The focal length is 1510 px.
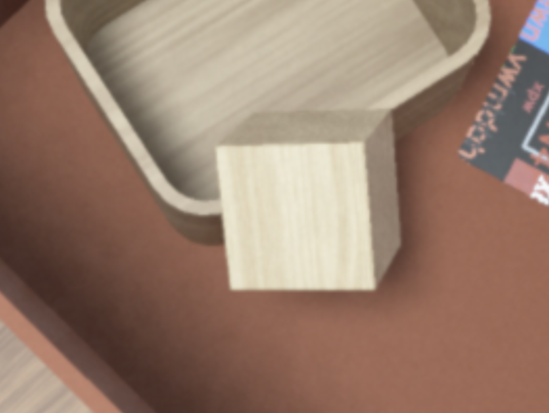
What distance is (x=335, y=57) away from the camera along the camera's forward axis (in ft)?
2.157

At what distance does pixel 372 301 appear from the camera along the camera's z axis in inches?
25.32

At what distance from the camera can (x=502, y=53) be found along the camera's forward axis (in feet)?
2.169

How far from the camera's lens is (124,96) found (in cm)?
65.4

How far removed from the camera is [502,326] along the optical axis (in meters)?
0.642

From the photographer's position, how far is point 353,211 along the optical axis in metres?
0.528

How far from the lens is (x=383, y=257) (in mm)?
550

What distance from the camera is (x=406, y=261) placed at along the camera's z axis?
2.119ft
